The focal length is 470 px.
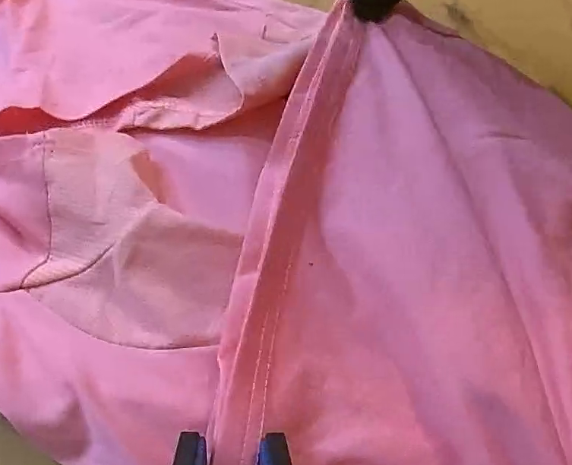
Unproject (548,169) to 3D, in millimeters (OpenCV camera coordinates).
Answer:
(122, -35, 193)

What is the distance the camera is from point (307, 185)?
17.3 centimetres

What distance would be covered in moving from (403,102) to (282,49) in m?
0.061

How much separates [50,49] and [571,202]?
283 mm

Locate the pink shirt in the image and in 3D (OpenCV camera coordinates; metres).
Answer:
(431,265), at (0.053, 0.010, 0.163)

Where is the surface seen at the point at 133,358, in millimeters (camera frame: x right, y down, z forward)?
(-49, 40, 141)

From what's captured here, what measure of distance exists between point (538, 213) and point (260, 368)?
0.438ft

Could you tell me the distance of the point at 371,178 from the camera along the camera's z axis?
0.181 metres

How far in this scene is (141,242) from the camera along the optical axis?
0.504 feet

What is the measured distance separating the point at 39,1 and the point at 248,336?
283 millimetres

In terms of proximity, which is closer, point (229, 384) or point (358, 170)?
point (229, 384)

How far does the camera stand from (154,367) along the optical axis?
0.139 meters

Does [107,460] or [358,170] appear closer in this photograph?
[107,460]

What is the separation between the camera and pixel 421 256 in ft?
0.538

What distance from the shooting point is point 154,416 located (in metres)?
0.129

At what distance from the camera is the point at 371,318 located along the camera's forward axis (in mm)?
154

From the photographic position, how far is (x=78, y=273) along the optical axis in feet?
0.506
